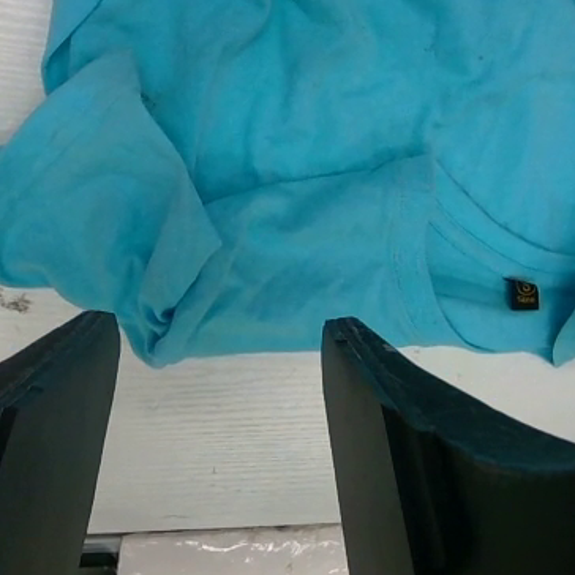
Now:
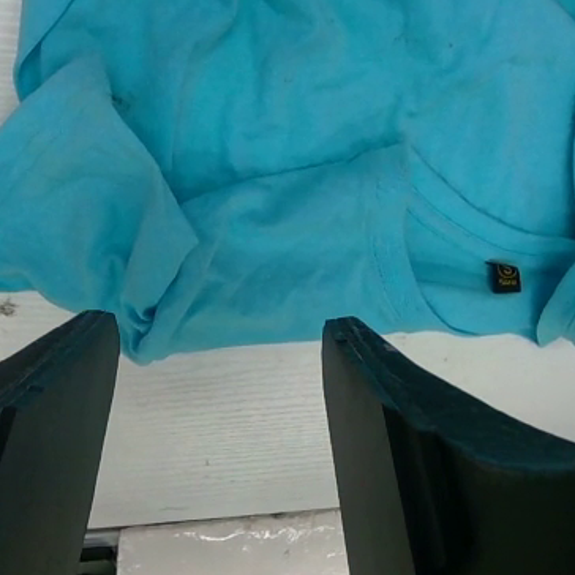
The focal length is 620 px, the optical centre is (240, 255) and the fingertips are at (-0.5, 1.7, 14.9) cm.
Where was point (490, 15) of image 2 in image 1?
[521, 29]
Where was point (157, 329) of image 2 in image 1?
[174, 332]
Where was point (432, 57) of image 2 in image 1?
[461, 69]
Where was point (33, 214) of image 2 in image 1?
[54, 209]
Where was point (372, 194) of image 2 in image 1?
[395, 204]
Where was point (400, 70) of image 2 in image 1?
[428, 80]
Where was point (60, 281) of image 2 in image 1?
[78, 279]
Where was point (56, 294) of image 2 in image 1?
[72, 292]
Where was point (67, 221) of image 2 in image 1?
[88, 219]
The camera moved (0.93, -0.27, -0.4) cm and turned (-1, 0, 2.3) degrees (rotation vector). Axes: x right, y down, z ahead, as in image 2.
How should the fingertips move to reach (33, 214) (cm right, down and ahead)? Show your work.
Same point in image 1: (54, 209)
Lens distortion: small
Without the rotation = (54, 209) rotated by (1, 0, -2.3) degrees = (52, 206)
Parallax in x = 52 - 33 = 19 px
Pixels from centre = 52 - 240 = -188 px
Depth = (focal length * move right - pixels from centre * move ahead) / parallax = (620 * 0.93 - (-188) * (-0.4)) / 19 = (576.6 - 75.2) / 19 = 501.4 / 19 = 26.4 cm
Right of the camera = (x - centre x) * depth / focal length = (33 - 240) * 26.4 / 620 = -8.8 cm
Down from the camera = (y - centre y) * depth / focal length = (214 - 255) * 26.4 / 620 = -1.7 cm
Offset = (right, down, depth) - fingertips = (-8.8, -1.7, 26.4) - (-0.5, 1.7, 14.9) = (-8.3, -3.4, 11.5) cm
Would the fingertips close on that exact spot? no
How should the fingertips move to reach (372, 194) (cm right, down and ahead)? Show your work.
Same point in image 1: (395, 204)
Lens distortion: small
Without the rotation = (395, 204) rotated by (1, 0, -2.3) degrees = (393, 187)
Parallax in x = 393 - 372 = 21 px
Pixels from centre = 393 - 240 = 153 px
Depth = (focal length * move right - pixels from centre * move ahead) / parallax = (620 * 0.93 - 153 * (-0.4)) / 21 = (576.6 - (-61.2)) / 21 = 637.8 / 21 = 30.4 cm
Right of the camera = (x - centre x) * depth / focal length = (372 - 240) * 30.4 / 620 = 6.5 cm
Down from the camera = (y - centre y) * depth / focal length = (194 - 255) * 30.4 / 620 = -3.0 cm
Offset = (right, down, depth) - fingertips = (6.5, -3.0, 30.4) - (-0.5, 1.7, 14.9) = (7.0, -4.7, 15.5) cm
Would the fingertips close on that exact spot? no
